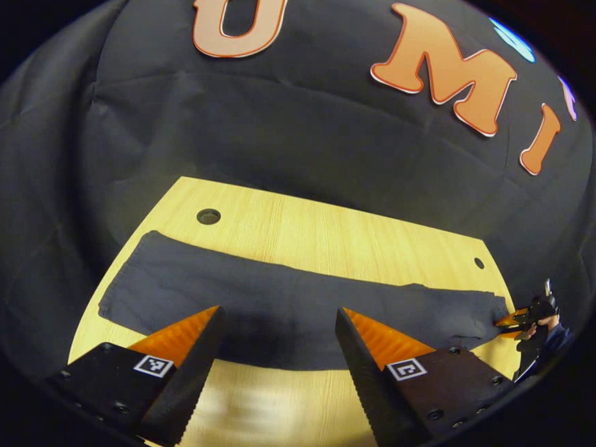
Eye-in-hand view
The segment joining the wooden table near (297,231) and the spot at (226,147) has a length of 312 millimeters.
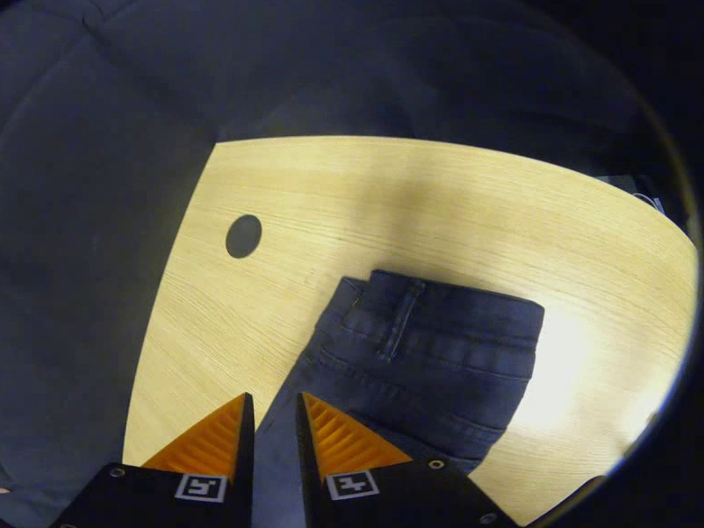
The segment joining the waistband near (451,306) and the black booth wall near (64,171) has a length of 387 millimeters.
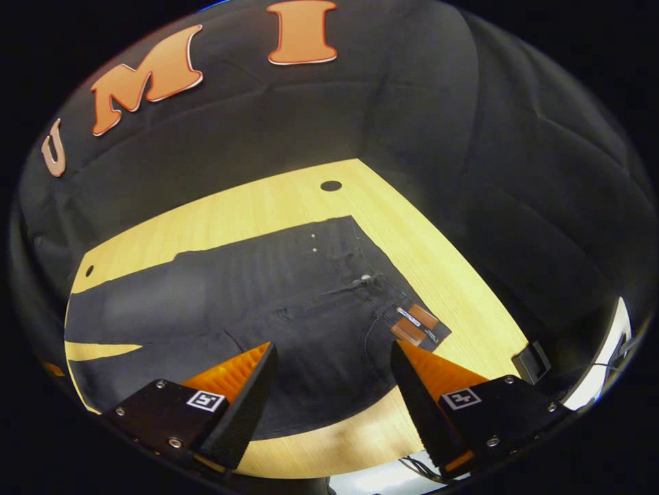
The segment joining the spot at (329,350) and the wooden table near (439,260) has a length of 257 millimeters.
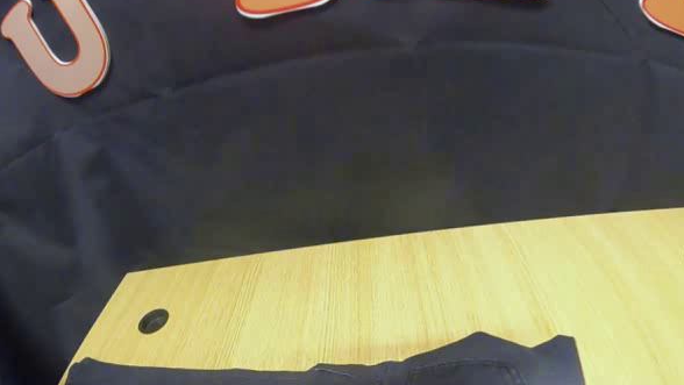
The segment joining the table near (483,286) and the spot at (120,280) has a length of 723 millimeters.
